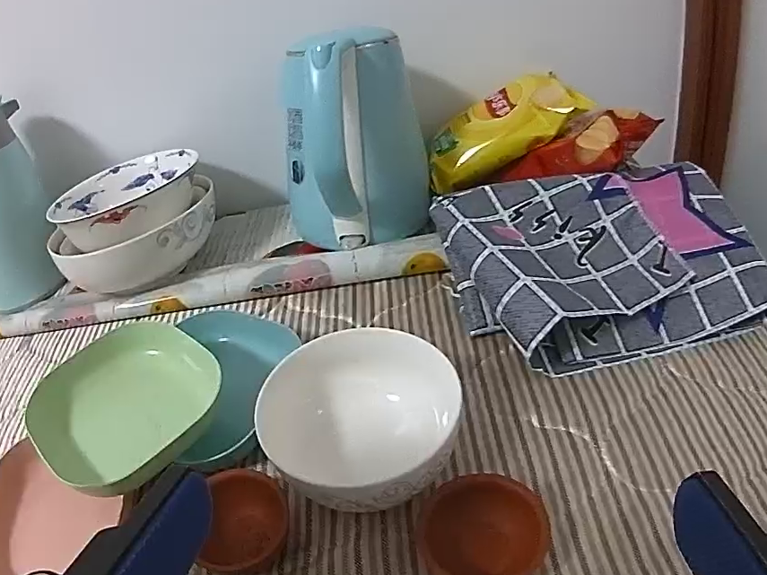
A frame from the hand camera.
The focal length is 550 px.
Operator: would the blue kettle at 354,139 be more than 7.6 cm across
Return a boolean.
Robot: true
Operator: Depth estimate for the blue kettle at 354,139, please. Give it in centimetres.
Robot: 44.3 cm
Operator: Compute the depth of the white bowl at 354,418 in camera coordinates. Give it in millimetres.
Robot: 355 mm
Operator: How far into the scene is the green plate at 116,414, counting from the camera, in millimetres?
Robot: 345 mm
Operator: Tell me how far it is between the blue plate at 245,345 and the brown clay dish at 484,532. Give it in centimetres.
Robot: 24.4 cm
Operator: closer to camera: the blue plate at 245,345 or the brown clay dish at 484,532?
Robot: the brown clay dish
